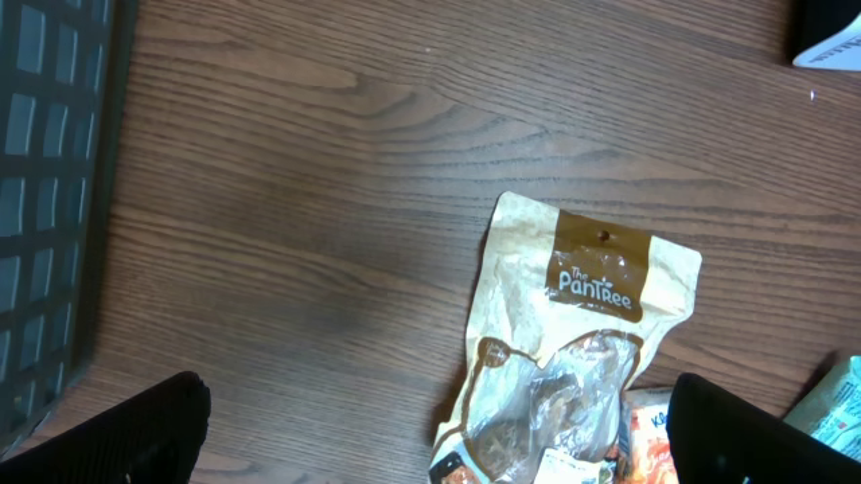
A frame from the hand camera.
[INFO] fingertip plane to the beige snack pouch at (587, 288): 18 cm
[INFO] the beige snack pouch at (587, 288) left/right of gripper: right
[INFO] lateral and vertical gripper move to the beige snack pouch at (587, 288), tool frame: 10 cm to the right and 8 cm down
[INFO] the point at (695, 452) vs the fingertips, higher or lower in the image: lower
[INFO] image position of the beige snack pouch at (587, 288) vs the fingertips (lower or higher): higher
